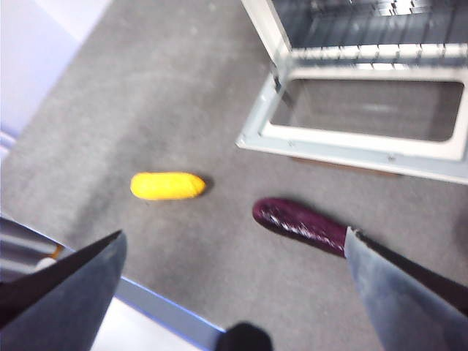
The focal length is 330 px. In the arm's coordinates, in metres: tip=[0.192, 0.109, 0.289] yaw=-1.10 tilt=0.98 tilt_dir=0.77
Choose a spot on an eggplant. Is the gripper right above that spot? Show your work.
Eggplant: at (300, 226)
Where the gripper would land: (339, 324)
Offset right in the picture ≈ -0.024 m
Offset up in the picture ≈ 0.103 m
Picture right, in the arm's axes = (cos(yaw), sin(yaw)) = (cos(-1.10), sin(-1.10)) = (0.454, -0.891)
Picture up, in the arm's axes = (-sin(yaw), cos(yaw)) = (0.891, 0.454)
Move = offset right · picture right + offset up · picture up = -0.024 · (0.454, -0.891) + 0.103 · (0.891, 0.454) = (0.081, 0.068) m
Goal = tip + move = (0.192, 0.109) + (0.081, 0.068) = (0.273, 0.177) m
Distance to move = √(0.081² + 0.068²) = 0.106 m
Lined up (within 0.02 m)? 0.106 ≥ 0.02, so no
